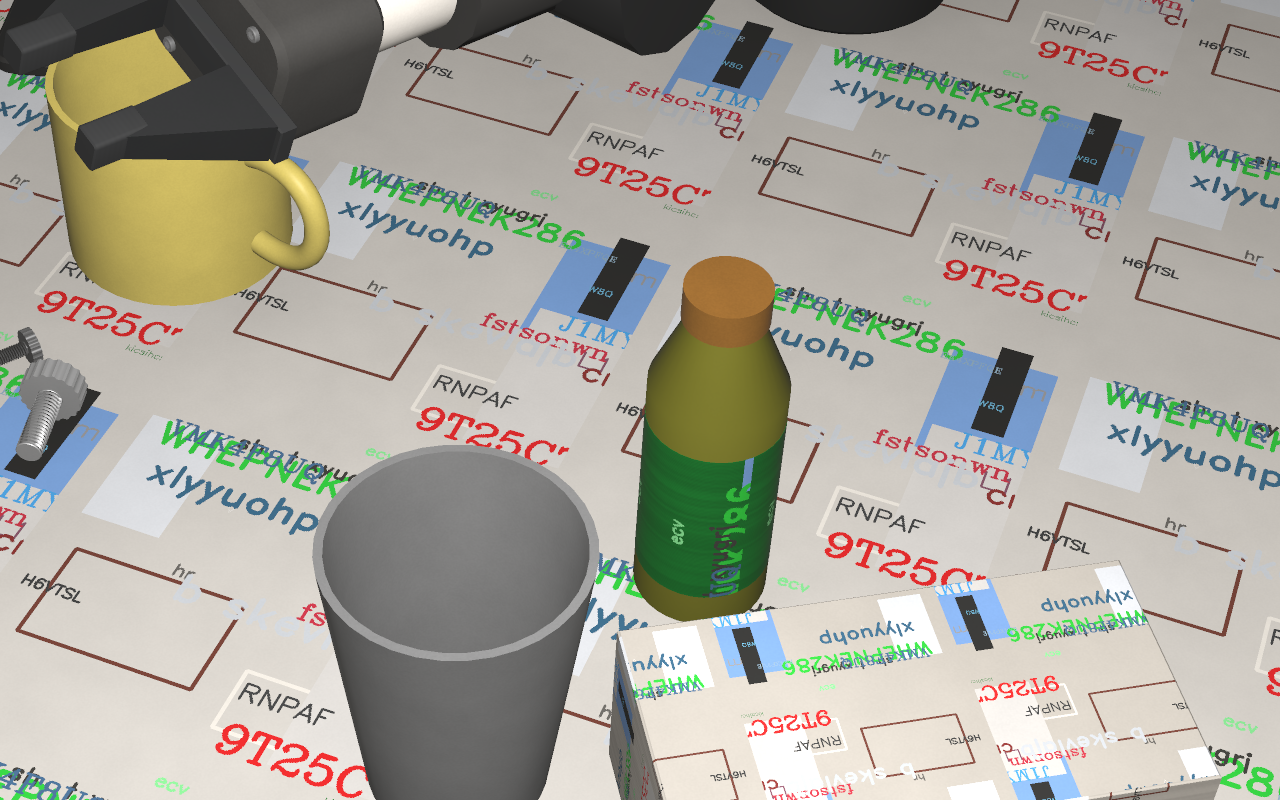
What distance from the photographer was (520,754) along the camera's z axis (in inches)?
30.13

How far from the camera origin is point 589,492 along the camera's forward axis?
909 millimetres

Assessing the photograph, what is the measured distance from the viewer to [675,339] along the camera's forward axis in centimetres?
79.7

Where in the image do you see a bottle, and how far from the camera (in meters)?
[712, 447], 0.801 meters

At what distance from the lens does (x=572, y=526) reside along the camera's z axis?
29.88 inches

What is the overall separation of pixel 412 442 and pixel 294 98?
227 mm

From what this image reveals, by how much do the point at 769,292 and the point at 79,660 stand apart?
27.5 centimetres

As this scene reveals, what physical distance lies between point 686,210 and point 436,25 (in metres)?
0.27

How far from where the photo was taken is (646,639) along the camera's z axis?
2.541 ft

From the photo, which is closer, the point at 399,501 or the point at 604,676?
the point at 399,501

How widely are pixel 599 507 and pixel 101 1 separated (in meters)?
0.28

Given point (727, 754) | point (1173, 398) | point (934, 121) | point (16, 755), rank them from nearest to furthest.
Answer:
1. point (727, 754)
2. point (16, 755)
3. point (1173, 398)
4. point (934, 121)

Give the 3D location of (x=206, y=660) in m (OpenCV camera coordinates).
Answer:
(-0.152, 0.091, 0.844)

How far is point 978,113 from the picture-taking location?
1082 millimetres

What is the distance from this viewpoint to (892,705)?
0.76 m

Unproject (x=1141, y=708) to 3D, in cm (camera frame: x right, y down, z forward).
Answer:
(15.9, 9.8, 76.5)

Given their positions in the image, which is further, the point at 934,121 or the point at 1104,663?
the point at 934,121

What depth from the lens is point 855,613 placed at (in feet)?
2.58
